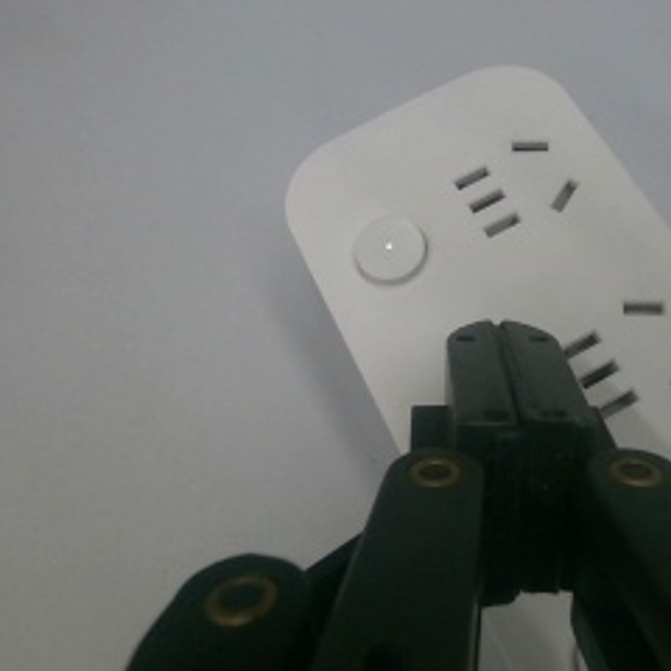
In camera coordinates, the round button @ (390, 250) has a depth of 12 cm.
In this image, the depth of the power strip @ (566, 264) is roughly 12 cm.
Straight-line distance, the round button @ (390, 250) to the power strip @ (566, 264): 3 cm.
